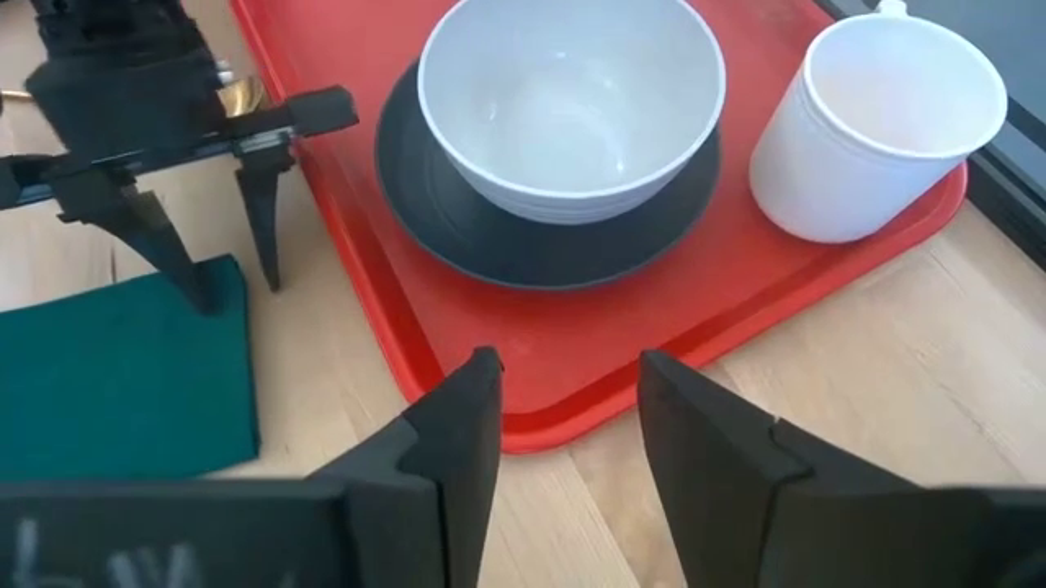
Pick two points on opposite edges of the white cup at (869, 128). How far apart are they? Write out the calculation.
True span ≈ 9.0 cm
Opposite edges: (808, 48), (921, 195)
Apparent span = √((921 - 808)² + (195 - 48)²) = 185 px
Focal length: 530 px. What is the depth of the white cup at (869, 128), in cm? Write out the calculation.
Depth = focal length · true span / apparent span = 530 · 9.0 / 185 = 25.8 cm
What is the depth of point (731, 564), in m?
0.070
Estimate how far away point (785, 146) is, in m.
0.271
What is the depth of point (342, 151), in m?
0.347
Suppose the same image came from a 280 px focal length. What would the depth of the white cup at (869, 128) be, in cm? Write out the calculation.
Depth = focal length · true span / apparent span = 280 · 9.0 / 185 = 13.6 cm
